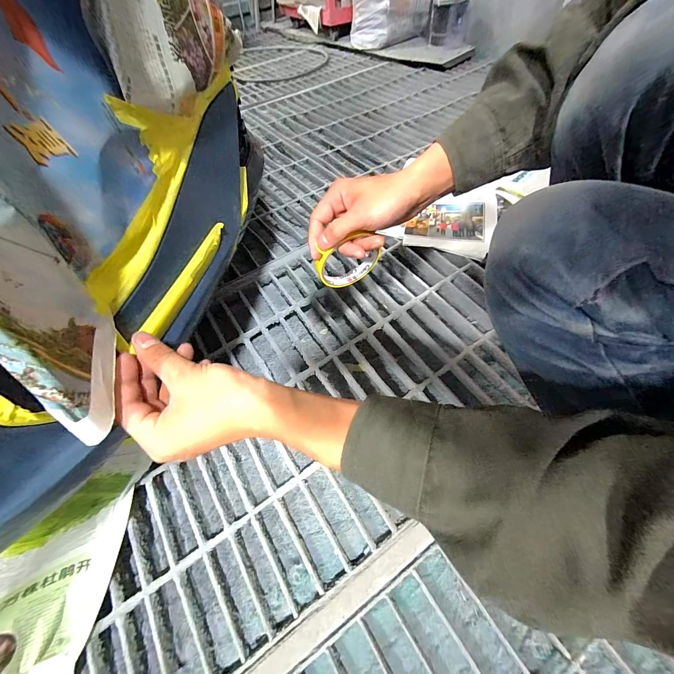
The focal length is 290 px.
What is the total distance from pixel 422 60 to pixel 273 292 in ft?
4.50

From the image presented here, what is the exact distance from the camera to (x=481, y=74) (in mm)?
1148

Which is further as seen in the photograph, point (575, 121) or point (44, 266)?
point (575, 121)

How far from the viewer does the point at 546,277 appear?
193mm

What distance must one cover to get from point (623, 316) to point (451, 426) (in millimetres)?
124

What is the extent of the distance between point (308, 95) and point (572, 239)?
1430 mm

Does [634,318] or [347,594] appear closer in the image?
[634,318]

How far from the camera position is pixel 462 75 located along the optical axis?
1172 millimetres

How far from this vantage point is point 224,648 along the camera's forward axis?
1.184 ft

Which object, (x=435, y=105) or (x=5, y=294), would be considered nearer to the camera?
(x=5, y=294)

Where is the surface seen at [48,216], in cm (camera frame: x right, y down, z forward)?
(-17.9, -7.5, 17.7)

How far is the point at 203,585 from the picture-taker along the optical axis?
39.6 centimetres

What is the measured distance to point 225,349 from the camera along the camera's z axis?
1.760 feet

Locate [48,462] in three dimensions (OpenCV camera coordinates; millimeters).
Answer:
(-208, 91, 206)

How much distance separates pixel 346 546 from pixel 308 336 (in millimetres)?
368

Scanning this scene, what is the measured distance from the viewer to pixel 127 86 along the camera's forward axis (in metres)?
0.20

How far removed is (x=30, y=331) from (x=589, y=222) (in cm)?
32.8

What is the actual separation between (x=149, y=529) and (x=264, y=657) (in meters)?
0.25

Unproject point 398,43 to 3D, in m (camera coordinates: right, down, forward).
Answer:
(0.286, -1.370, 1.331)

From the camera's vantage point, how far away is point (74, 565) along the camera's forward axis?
37.3 cm

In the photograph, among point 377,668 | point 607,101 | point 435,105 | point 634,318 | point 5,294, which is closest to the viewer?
point 5,294

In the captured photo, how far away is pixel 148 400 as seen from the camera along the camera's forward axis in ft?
0.76

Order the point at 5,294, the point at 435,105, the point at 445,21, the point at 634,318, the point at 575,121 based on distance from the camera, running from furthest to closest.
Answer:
the point at 445,21 > the point at 435,105 > the point at 575,121 > the point at 634,318 > the point at 5,294
